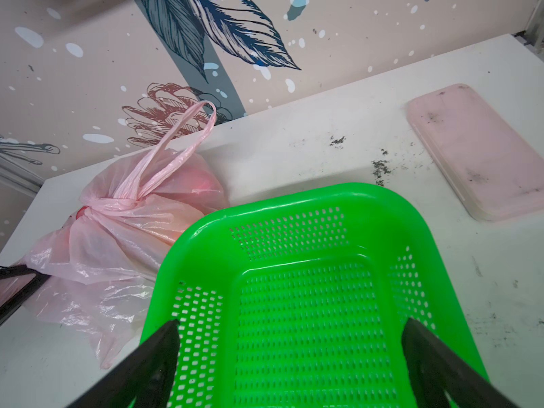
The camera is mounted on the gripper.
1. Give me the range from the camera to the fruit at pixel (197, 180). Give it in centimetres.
35.5 centimetres
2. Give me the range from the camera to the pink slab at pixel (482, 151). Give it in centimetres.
25.7 centimetres
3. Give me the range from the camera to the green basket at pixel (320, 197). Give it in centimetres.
23.3 centimetres
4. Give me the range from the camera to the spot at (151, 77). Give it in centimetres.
47.6 centimetres
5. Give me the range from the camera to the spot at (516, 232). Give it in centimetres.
23.1 centimetres
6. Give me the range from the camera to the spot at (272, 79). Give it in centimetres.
46.9 centimetres
